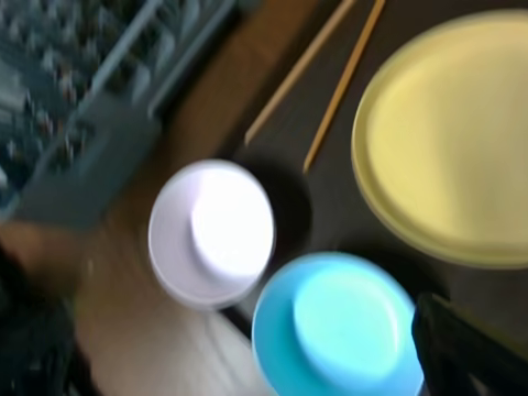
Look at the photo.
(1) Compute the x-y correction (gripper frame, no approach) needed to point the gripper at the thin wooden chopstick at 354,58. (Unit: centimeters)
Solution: Go 10.6 cm to the right and 5.1 cm up.
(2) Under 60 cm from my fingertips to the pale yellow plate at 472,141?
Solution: yes
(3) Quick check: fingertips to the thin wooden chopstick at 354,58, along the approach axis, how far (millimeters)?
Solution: 272 mm along the approach axis.
